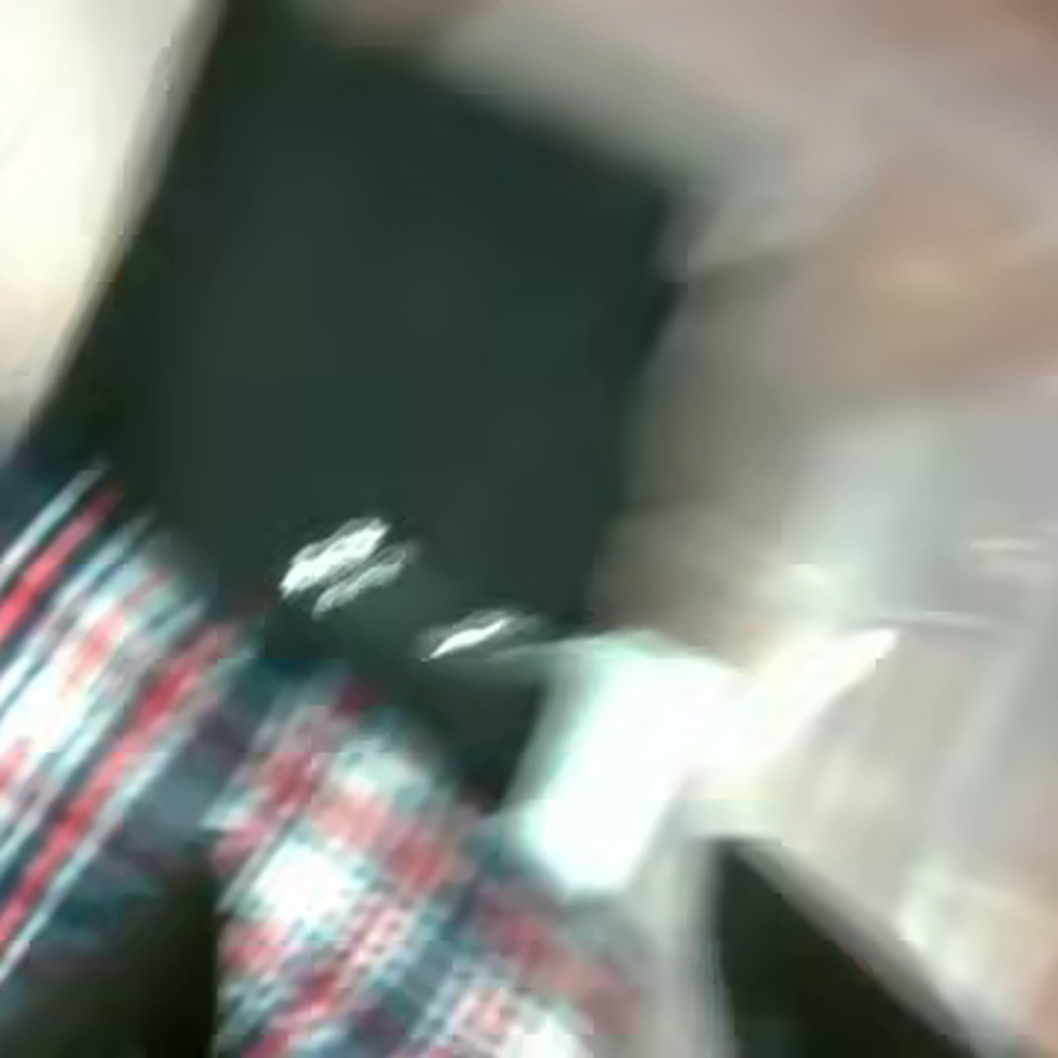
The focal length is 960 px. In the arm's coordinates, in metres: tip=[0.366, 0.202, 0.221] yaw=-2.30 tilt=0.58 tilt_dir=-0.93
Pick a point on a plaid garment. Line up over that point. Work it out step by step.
Plaid garment: pixel (1, 733)
Where the gripper would land: (413, 733)
Gap right in the image ~ -0.105 m
Gap up in the image ~ 0.002 m
Image right, in the arm's axes = (cos(yaw), sin(yaw)) = (cos(-2.30), sin(-2.30)) = (-0.666, -0.746)
Image up, in the arm's axes = (-sin(yaw), cos(yaw)) = (0.746, -0.666)
Move = gap right * image right + gap up * image up = -0.105 * (-0.666, -0.746) + 0.002 * (0.746, -0.666) = (0.071, 0.077) m
New position = tip + move = (0.366, 0.202) + (0.071, 0.077) = (0.437, 0.279) m
Distance to move = sqrt(0.071**2 + 0.077**2) = 0.105 m
Lined up before the move (within 0.02 m)? 0.105 >= 0.02, so no
